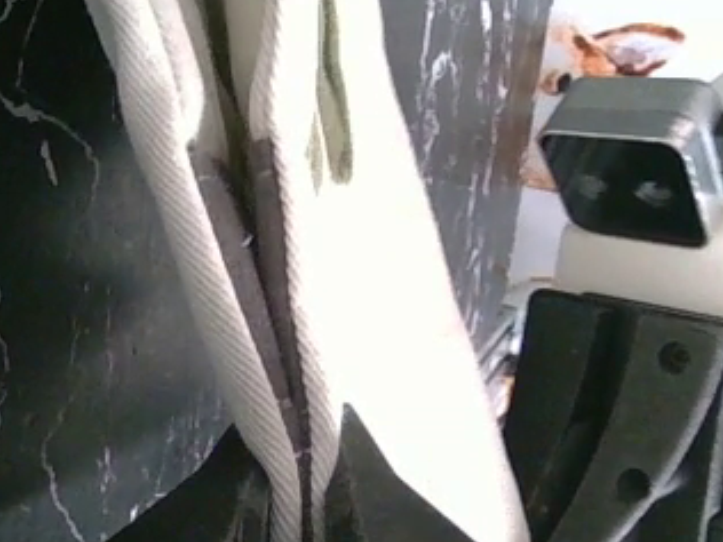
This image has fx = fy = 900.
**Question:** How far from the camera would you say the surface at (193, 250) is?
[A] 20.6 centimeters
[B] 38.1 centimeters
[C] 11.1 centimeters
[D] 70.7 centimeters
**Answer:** [C] 11.1 centimeters

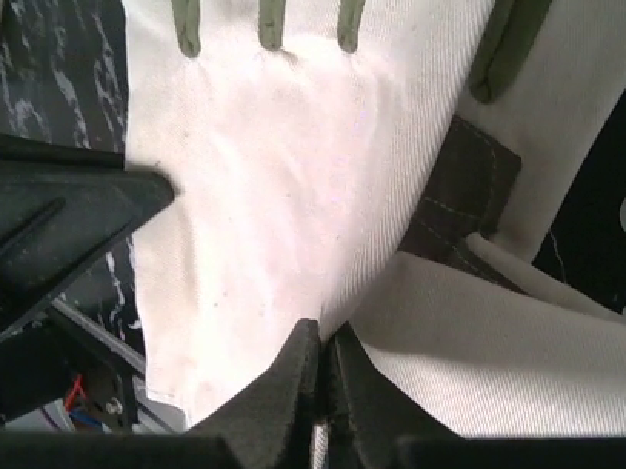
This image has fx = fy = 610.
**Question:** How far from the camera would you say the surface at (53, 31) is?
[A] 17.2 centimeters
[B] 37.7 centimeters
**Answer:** [B] 37.7 centimeters

